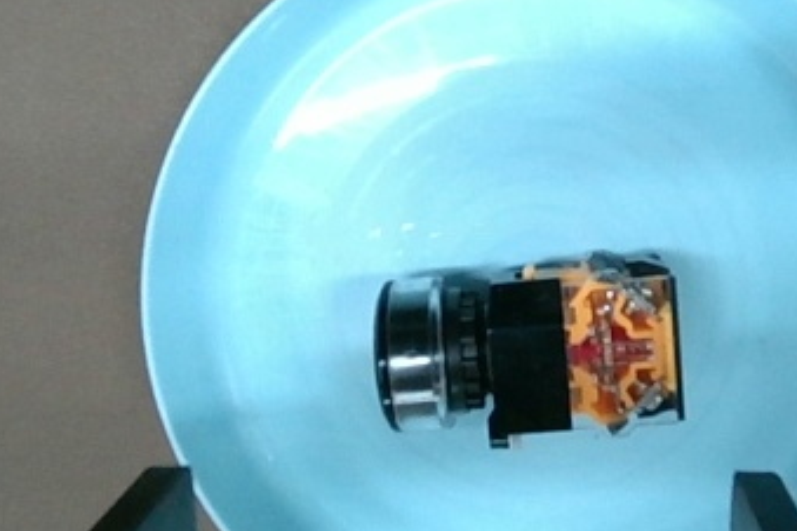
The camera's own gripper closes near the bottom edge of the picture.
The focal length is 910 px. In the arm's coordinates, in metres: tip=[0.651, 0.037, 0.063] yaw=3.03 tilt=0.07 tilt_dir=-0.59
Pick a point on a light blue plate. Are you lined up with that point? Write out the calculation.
Light blue plate: pixel (351, 144)
Where the gripper would land: (484, 448)
Offset right in the picture: about -0.033 m
Offset up in the picture: about 0.067 m
Picture right, in the arm's axes = (cos(yaw), sin(yaw)) = (cos(3.03), sin(3.03)) = (-0.994, 0.111)
Picture up, in the arm's axes = (-sin(yaw), cos(yaw)) = (-0.111, -0.994)
Move = offset right * picture right + offset up * picture up = -0.033 * (-0.994, 0.111) + 0.067 * (-0.111, -0.994) = (0.025, -0.070) m
Goal = tip + move = (0.651, 0.037) + (0.025, -0.070) = (0.676, -0.033) m
Length of the move = sqrt(0.025^2 + (-0.070)^2) = 0.074 m
Lined up (within 0.02 m)? 0.074 >= 0.02, so no
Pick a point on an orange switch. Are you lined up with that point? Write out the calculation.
Orange switch: pixel (574, 348)
Where the gripper would land: (484, 448)
Offset right in the picture: about 0.021 m
Offset up in the picture: about 0.021 m
Picture right, in the arm's axes = (cos(yaw), sin(yaw)) = (cos(3.03), sin(3.03)) = (-0.994, 0.111)
Picture up, in the arm's axes = (-sin(yaw), cos(yaw)) = (-0.111, -0.994)
Move = offset right * picture right + offset up * picture up = 0.021 * (-0.994, 0.111) + 0.021 * (-0.111, -0.994) = (-0.023, -0.019) m
Goal = tip + move = (0.651, 0.037) + (-0.023, -0.019) = (0.628, 0.018) m
Length of the move = sqrt((-0.023)^2 + (-0.019)^2) = 0.030 m
Lined up (within 0.02 m)? 0.030 >= 0.02, so no
